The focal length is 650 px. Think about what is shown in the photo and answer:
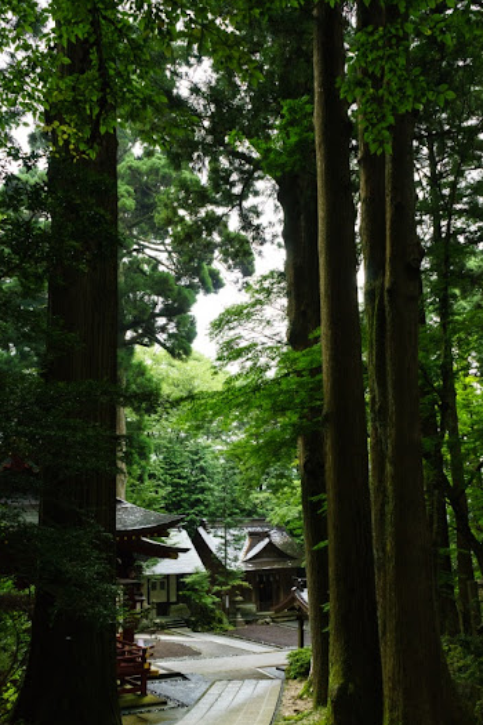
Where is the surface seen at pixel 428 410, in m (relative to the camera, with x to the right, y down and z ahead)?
(2.62, 0.68, 9.16)

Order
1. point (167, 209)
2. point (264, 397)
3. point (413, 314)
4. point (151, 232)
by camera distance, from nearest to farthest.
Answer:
point (413, 314) → point (264, 397) → point (167, 209) → point (151, 232)

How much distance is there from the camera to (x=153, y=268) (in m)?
25.1

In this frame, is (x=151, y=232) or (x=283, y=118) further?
(x=151, y=232)

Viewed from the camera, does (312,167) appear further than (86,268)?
Yes

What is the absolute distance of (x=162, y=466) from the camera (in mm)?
29376

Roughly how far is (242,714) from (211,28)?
10.1 m

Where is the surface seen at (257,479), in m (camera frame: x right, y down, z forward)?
(0.24, 1.82, 10.06)

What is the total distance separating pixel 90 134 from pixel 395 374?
12.3 ft

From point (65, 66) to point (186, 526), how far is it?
84.4ft

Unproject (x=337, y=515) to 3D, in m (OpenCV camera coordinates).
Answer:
(1.10, 1.76, 7.50)

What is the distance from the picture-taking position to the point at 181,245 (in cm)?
1313

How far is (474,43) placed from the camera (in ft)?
29.6

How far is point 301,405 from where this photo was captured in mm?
8837

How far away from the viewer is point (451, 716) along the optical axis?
20.7ft

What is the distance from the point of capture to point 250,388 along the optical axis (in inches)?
345

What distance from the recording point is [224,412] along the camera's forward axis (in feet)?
29.0

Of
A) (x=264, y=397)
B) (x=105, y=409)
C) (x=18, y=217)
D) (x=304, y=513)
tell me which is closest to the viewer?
(x=18, y=217)

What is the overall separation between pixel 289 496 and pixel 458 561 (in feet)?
14.6

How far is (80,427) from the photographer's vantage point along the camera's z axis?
13.3 ft

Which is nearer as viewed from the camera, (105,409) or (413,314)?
(105,409)

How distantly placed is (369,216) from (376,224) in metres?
0.13

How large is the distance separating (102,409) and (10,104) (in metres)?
2.75
